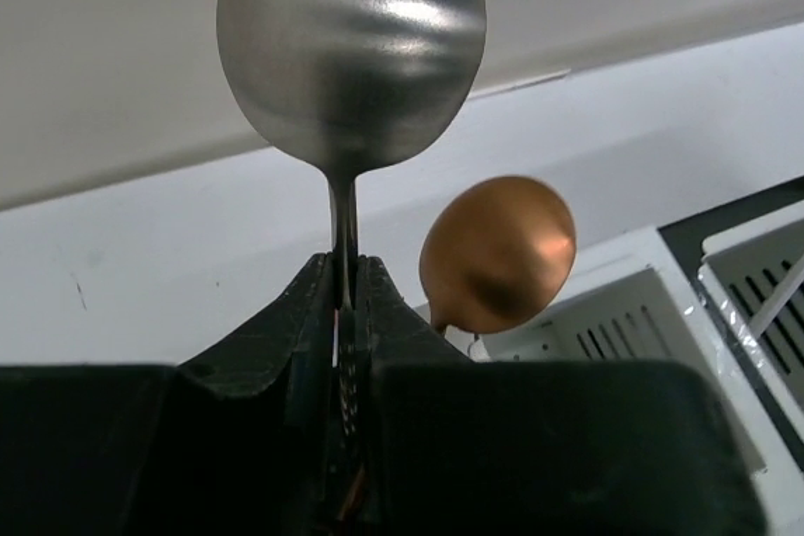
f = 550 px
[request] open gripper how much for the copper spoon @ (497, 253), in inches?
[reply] 1.9
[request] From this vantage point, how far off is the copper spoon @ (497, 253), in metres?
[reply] 0.160
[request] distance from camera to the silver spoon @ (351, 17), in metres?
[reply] 0.107
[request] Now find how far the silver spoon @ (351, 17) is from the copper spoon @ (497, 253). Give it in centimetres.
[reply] 8.4
